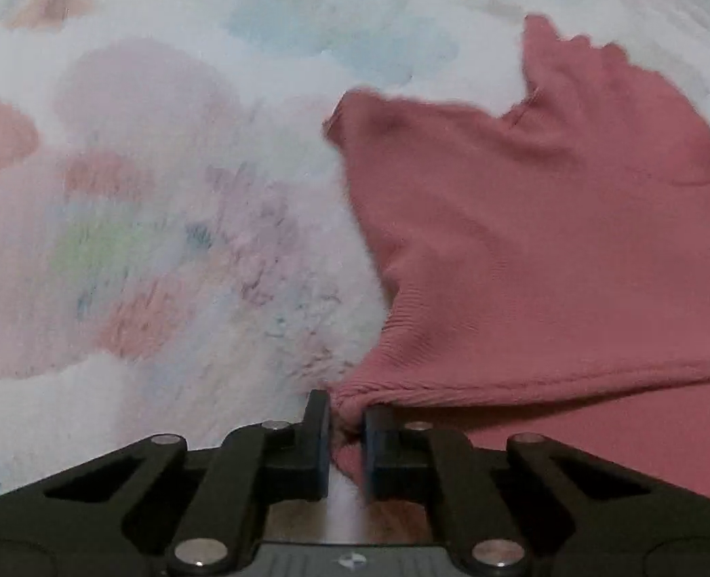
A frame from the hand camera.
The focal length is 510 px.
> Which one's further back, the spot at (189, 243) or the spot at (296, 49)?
The spot at (296, 49).
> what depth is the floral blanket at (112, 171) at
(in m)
Approx. 0.172 meters.
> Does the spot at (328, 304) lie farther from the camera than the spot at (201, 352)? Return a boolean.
True
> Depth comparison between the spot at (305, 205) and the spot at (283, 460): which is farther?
The spot at (305, 205).
